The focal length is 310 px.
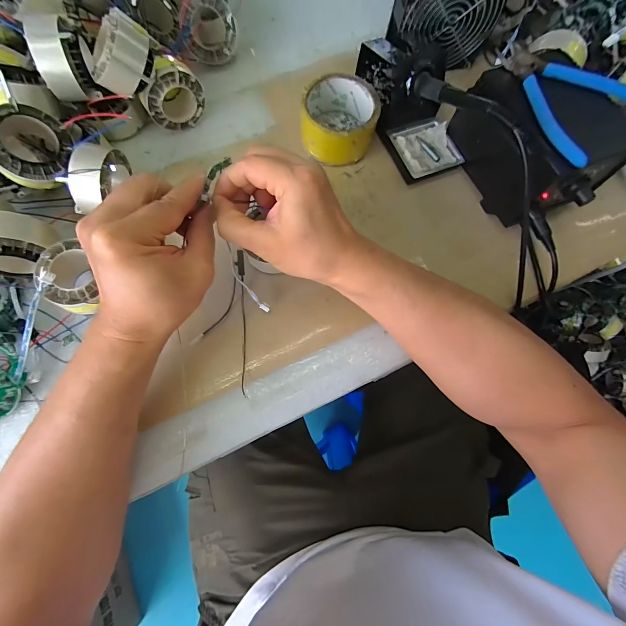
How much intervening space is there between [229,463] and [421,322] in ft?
0.998

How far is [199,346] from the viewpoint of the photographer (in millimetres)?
306

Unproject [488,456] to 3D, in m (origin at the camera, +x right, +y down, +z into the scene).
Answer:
(0.253, 0.207, 0.448)

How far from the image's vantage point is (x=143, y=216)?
0.199 m

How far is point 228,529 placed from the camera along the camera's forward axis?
0.383m

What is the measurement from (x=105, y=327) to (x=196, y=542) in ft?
1.097

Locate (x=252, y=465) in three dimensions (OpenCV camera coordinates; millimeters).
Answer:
(-77, 194, 395)

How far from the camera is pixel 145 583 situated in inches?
35.42

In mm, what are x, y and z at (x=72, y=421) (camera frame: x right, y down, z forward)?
(-162, 73, 210)

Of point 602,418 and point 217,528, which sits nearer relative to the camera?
point 602,418

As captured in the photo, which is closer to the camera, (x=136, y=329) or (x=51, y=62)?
(x=136, y=329)

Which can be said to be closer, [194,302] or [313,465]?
[194,302]

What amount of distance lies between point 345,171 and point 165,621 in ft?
4.201

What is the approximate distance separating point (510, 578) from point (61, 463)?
325 millimetres

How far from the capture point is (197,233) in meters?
0.245

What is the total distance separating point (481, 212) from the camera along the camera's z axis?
360mm

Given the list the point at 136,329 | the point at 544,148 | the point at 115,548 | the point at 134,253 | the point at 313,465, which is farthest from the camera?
the point at 313,465

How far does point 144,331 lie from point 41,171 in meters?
0.207

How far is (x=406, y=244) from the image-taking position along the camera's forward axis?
33.1 centimetres

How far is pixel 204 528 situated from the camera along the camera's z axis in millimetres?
395

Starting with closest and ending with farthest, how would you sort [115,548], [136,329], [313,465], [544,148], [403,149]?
[136,329] → [115,548] → [544,148] → [403,149] → [313,465]

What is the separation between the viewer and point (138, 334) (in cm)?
21.8

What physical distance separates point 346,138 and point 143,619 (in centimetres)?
128.7
